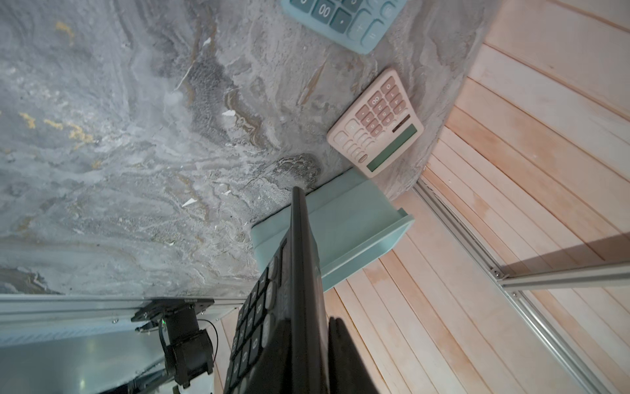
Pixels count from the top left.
| relative depth the spot at pixel (190, 310) wrt the spot at pixel (496, 62) | 14.6cm |
| the spot at pixel (421, 199) depth value | 78.5cm |
| Euclidean the spot at pixel (190, 310)–the spot at pixel (322, 356) | 57.0cm |
| depth at the spot at pixel (322, 356) | 6.8cm |
| lens-to-spot at pixel (172, 70) distance | 17.1cm |
| far object the spot at pixel (337, 357) vs the spot at pixel (348, 168) | The spot at pixel (348, 168) |
| line length the spot at pixel (337, 357) to the spot at pixel (421, 199) | 82.4cm |
